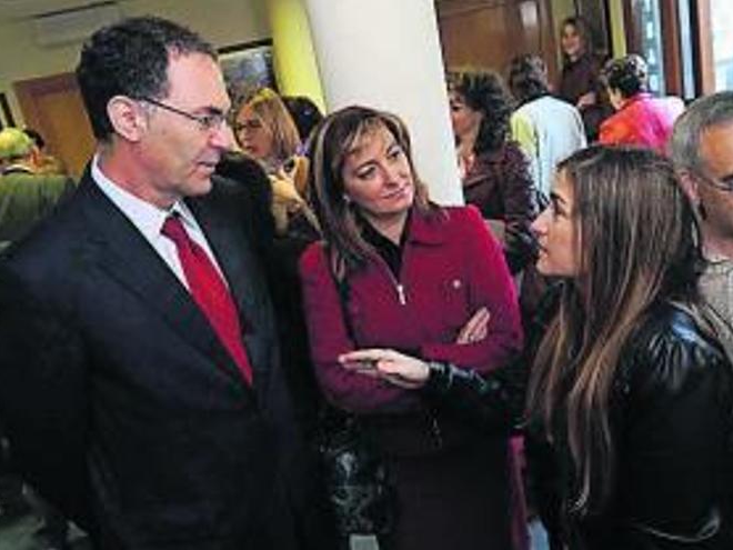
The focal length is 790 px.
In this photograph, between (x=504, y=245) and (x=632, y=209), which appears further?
(x=504, y=245)

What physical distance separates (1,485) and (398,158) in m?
2.56

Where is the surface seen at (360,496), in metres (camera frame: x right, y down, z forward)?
(-0.01, 0.50, 1.80)

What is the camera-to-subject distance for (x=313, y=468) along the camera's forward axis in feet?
5.81

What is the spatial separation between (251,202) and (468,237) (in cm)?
49

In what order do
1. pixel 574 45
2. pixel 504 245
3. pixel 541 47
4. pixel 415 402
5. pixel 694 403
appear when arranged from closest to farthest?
pixel 694 403, pixel 415 402, pixel 504 245, pixel 574 45, pixel 541 47

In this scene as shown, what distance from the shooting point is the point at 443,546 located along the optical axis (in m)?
1.87

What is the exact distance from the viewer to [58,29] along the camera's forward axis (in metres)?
7.48

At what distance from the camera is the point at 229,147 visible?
151 centimetres

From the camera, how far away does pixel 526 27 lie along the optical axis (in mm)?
7665

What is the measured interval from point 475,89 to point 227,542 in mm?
1717

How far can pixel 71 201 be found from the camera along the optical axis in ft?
4.73

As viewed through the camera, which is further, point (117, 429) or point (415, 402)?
point (415, 402)

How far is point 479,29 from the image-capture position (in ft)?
25.3

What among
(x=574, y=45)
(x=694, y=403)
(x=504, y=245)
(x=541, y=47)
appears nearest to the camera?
(x=694, y=403)

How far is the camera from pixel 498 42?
7.73 meters

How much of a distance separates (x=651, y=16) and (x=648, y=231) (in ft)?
16.9

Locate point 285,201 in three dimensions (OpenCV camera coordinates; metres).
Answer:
(-0.22, -0.20, 2.18)

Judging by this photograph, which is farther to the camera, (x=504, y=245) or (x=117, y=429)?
(x=504, y=245)

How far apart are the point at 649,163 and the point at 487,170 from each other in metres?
1.24

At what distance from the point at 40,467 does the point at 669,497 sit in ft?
3.75

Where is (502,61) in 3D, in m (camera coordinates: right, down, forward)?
(1.33, -2.09, 7.77)

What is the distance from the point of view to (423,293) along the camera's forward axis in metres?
1.74
